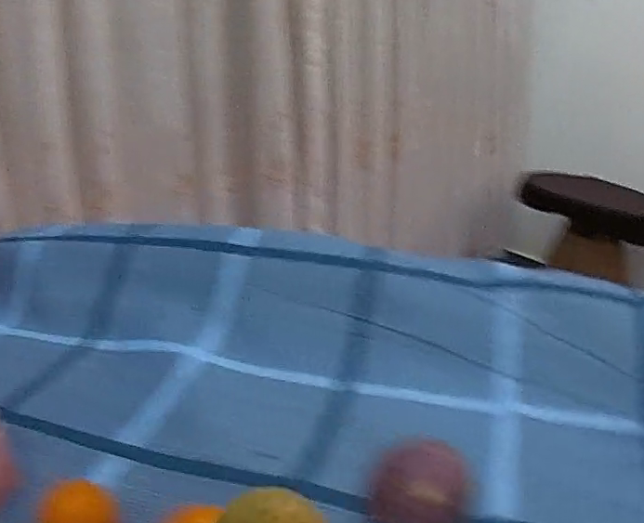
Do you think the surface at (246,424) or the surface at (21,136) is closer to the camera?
the surface at (246,424)

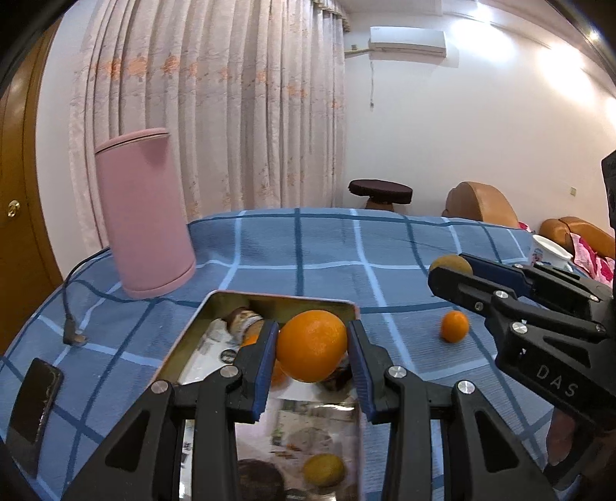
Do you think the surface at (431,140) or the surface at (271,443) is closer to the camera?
the surface at (271,443)

